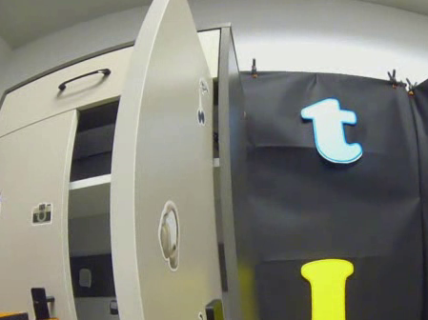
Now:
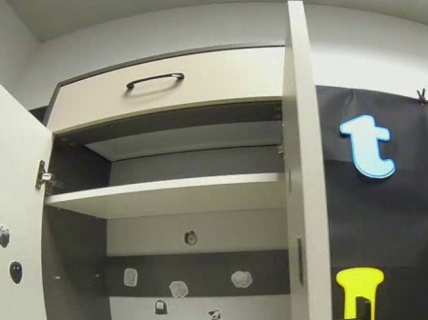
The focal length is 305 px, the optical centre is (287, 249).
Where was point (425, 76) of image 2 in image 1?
[401, 59]
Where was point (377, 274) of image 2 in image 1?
[347, 266]
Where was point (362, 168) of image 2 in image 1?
[325, 153]
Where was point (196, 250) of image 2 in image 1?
hidden
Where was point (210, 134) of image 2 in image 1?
hidden
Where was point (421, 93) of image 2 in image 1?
[392, 75]
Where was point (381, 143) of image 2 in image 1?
[347, 126]
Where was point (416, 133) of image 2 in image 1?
[386, 116]
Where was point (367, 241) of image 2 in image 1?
[335, 231]
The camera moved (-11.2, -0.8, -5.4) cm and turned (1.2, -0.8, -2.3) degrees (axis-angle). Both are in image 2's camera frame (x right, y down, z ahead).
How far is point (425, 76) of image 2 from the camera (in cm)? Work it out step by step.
Same point in image 1: (401, 59)
Lens distortion: too large to triangulate
Depth ≈ 122.1 cm
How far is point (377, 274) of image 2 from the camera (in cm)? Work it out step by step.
Same point in image 1: (347, 266)
Lens distortion: too large to triangulate
Depth ≈ 105.9 cm
